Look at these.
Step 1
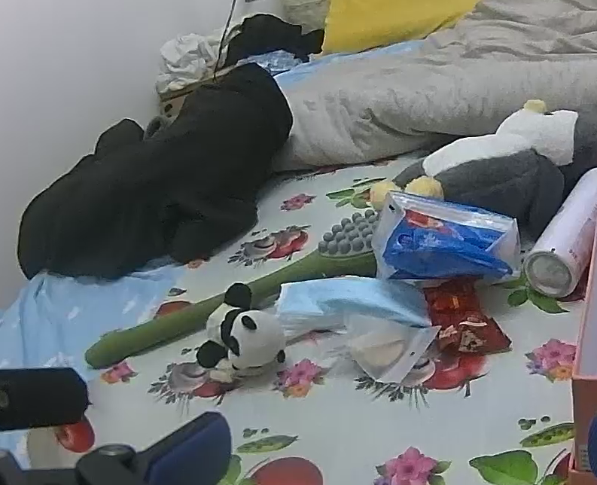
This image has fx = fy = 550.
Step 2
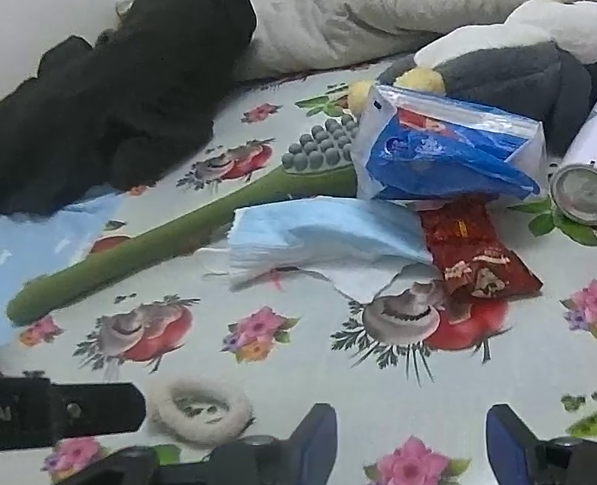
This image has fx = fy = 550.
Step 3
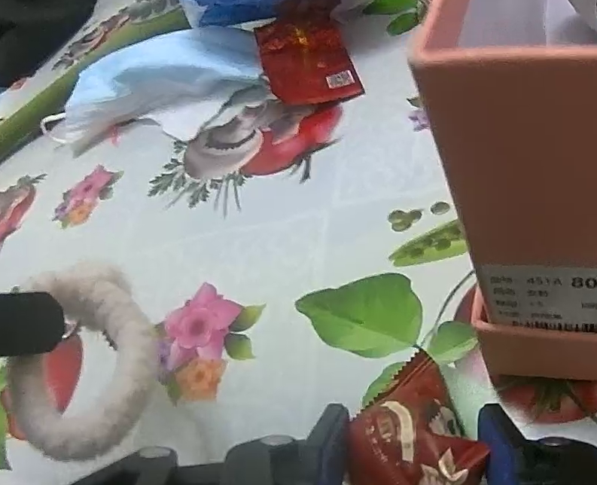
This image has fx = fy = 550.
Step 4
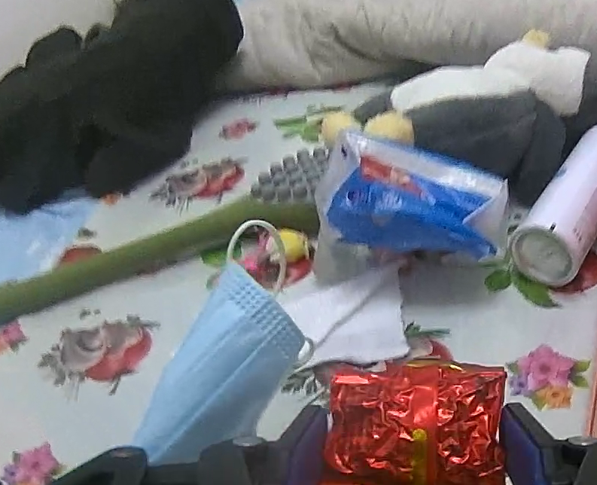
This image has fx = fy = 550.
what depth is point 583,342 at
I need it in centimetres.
About 36 cm.
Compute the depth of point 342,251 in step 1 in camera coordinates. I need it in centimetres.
About 66 cm.
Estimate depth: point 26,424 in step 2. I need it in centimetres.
About 14 cm.
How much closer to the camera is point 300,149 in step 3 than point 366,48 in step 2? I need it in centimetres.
48 cm.
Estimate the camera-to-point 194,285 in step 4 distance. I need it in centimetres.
About 52 cm.
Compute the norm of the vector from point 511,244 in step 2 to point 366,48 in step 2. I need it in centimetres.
About 47 cm.
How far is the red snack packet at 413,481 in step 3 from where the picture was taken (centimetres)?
About 12 cm.
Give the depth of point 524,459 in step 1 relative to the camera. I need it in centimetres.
About 37 cm.
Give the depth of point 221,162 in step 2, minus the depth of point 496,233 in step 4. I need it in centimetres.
27 cm.
